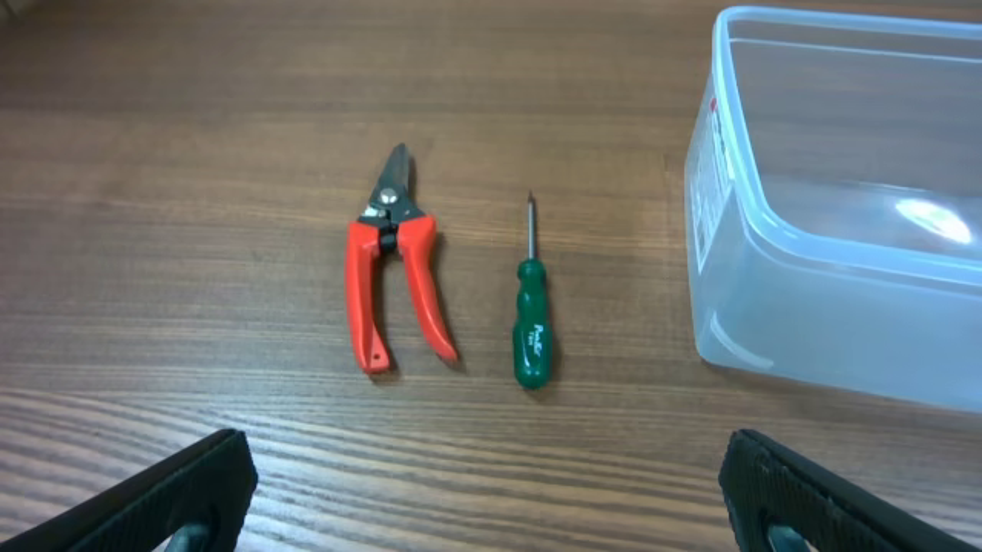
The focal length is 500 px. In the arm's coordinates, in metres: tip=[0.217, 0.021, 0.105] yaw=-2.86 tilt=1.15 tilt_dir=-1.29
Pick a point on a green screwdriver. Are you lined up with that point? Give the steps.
Green screwdriver: pixel (531, 307)
Going straight down, the gripper lands: below the image
Error right in the image ≈ 0.021 m
Error up in the image ≈ 0.111 m
Image right, in the arm's axes = (cos(yaw), sin(yaw)) = (cos(-2.86), sin(-2.86)) = (-0.961, -0.278)
Image up, in the arm's axes = (-sin(yaw), cos(yaw)) = (0.278, -0.961)
Move = error right × image right + error up × image up = 0.021 × (-0.961, -0.278) + 0.111 × (0.278, -0.961) = (0.011, -0.113) m
Goal = tip + move = (0.217, 0.021) + (0.011, -0.113) = (0.228, -0.092) m
Distance to move = √(0.011² + (-0.113)²) = 0.114 m
Lined up (within 0.02 m)? 0.114 ≥ 0.02, so no
